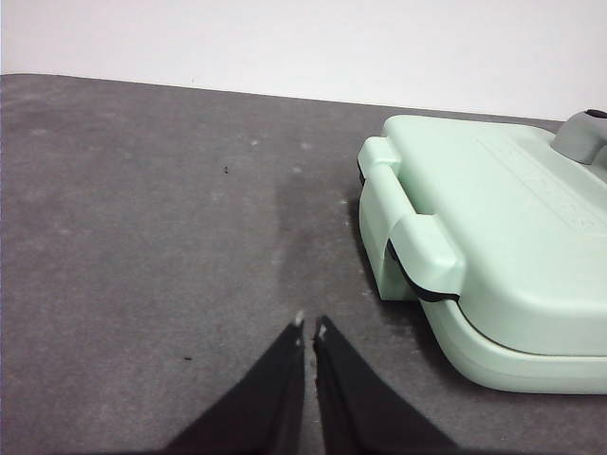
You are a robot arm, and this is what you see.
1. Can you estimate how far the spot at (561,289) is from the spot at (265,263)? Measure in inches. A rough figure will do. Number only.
8
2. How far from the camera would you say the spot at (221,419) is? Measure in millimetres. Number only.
74
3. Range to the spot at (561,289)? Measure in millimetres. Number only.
209
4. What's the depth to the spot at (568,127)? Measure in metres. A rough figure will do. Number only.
0.34
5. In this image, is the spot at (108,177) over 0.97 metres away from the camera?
no
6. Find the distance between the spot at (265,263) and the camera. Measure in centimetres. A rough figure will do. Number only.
33
